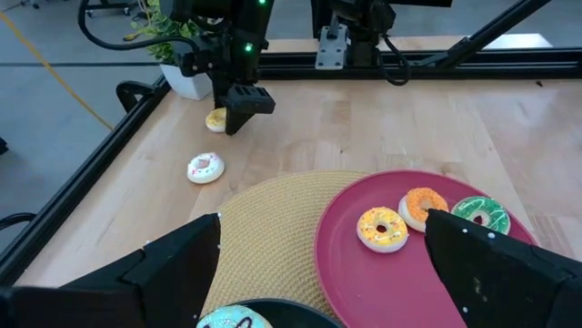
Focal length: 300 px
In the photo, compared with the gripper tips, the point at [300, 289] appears lower.
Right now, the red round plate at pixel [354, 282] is 18.6 centimeters from the gripper tips.
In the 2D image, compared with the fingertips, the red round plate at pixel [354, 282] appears lower.
